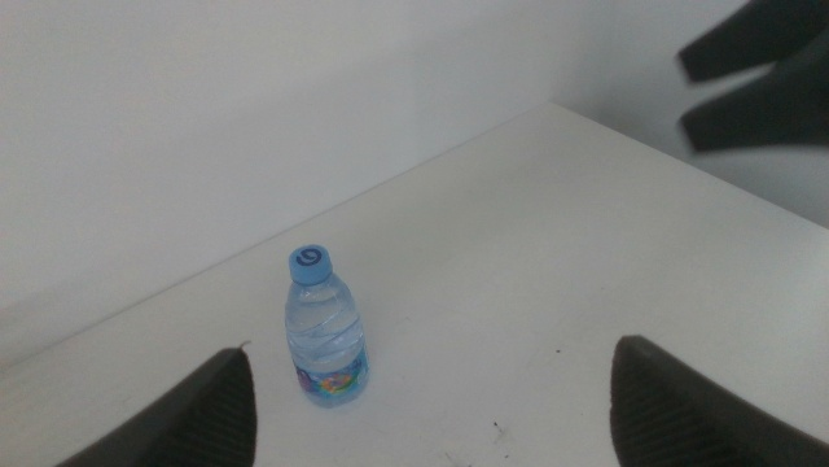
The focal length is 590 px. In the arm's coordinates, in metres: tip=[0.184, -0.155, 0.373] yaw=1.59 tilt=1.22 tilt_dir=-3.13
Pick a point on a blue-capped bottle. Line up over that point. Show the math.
Blue-capped bottle: at (324, 326)
Going straight down, the gripper lands: below the image
Offset right in the image ≈ -0.077 m
Offset up in the image ≈ 0.238 m
Image right, in the arm's axes = (cos(yaw), sin(yaw)) = (cos(1.59), sin(1.59)) = (-0.019, 1.000)
Image up, in the arm's axes = (-sin(yaw), cos(yaw)) = (-1.000, -0.019)
Move = offset right × image right + offset up × image up = -0.077 × (-0.019, 1.000) + 0.238 × (-1.000, -0.019) = (-0.237, -0.082) m
Target = tip + move = (0.184, -0.155) + (-0.237, -0.082) = (-0.053, -0.237) m
Distance to move = √((-0.237)² + (-0.082)²) = 0.251 m
Lined up before the move (within 0.02 m)? 0.251 ≥ 0.02, so no
